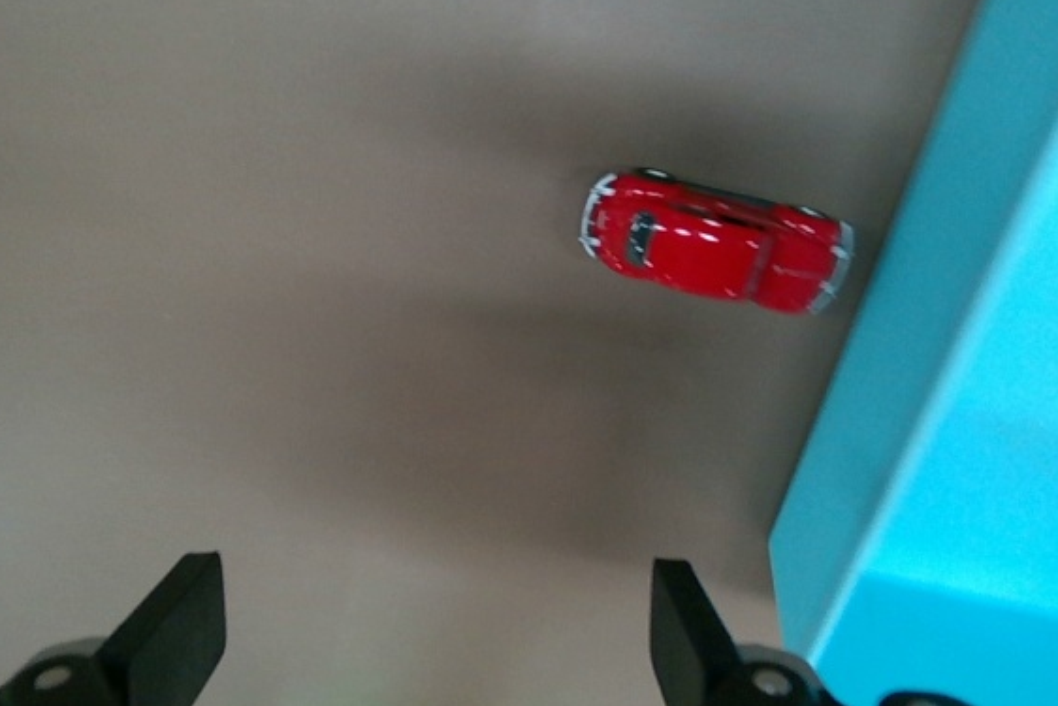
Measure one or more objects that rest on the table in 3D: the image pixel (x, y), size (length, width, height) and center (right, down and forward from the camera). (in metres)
- red toy car: [646, 224], [0.111, 0.041, 0.041], [0.079, -0.051, 0.317] m

